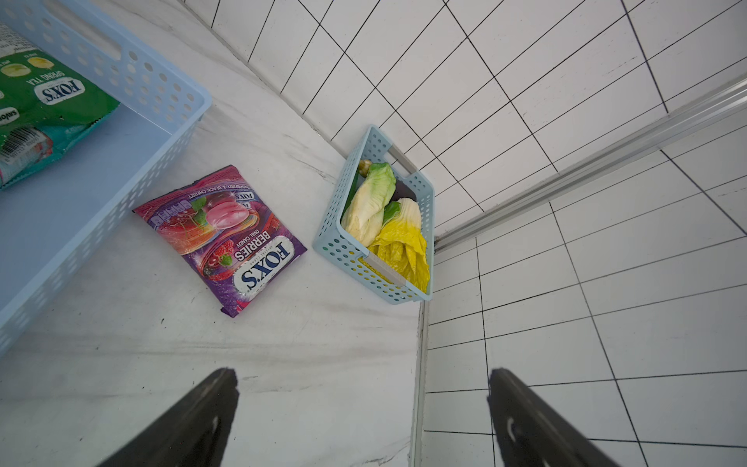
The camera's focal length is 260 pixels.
Find the gripper displacement, left-right and up-down in the camera view, that aligns it with the green bag located at (x=53, y=104). In inches, please. Digits only. Count right and up as positive. (-12, 3)
Robot self-check: advance 4 inches in gripper direction; still short of the green bag located at (x=53, y=104)? Yep
Figure out the distance from the fingertips to the basket located at (x=335, y=244). In inches, please. Digits only. 12
